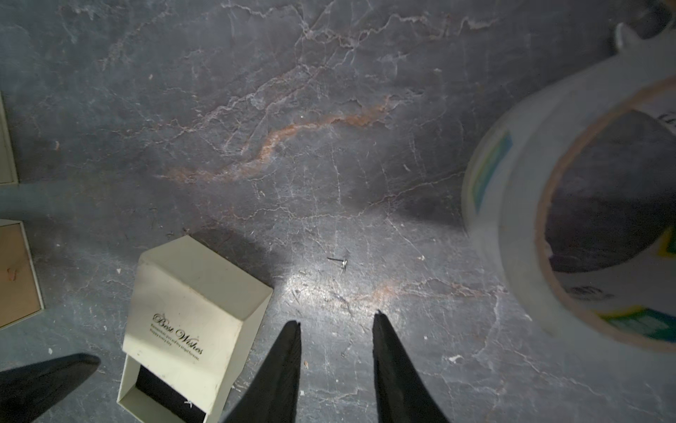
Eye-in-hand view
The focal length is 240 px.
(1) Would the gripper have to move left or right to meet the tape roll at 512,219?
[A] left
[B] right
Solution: B
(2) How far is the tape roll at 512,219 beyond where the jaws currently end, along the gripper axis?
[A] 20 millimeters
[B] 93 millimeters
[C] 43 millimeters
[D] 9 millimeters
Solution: D
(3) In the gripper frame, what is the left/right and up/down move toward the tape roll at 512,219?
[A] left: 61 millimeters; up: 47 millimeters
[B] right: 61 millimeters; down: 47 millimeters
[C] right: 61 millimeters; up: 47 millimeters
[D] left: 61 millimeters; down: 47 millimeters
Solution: C
